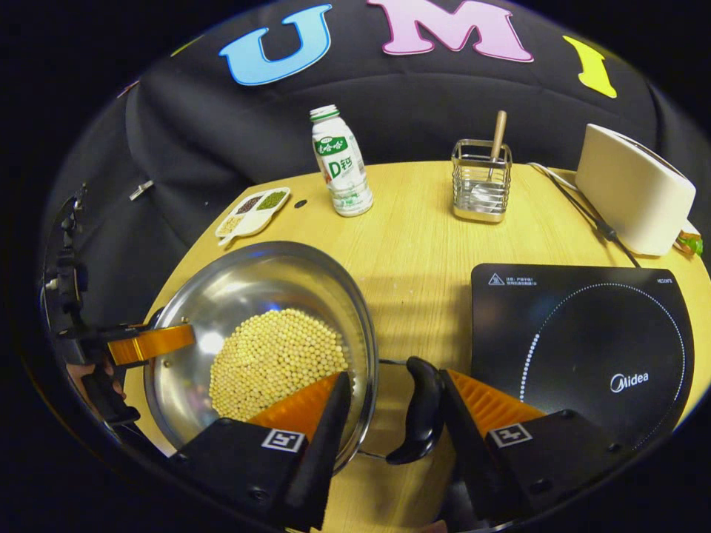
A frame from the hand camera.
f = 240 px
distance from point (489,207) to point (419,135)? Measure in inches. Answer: 16 inches
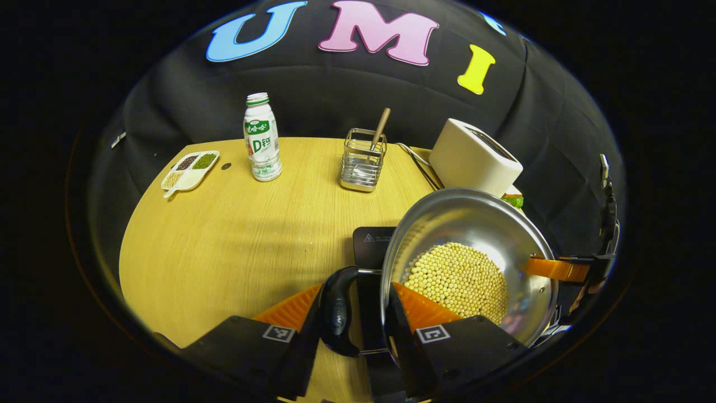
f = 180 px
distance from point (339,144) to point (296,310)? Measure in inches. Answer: 19 inches
